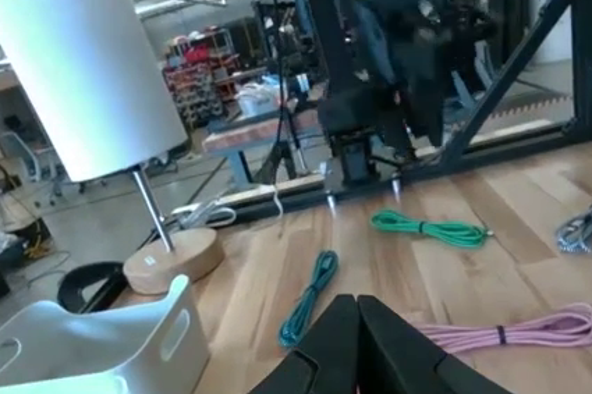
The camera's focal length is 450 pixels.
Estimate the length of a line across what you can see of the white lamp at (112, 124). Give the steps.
Physical size ≈ 15.2 cm
Opposite edges: (57, 152), (170, 95)
Size in pixels = sqrt((170 - 57)^2 + (152 - 95)^2) = 127 px
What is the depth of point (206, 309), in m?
0.537
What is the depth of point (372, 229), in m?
0.619
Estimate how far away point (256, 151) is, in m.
2.194
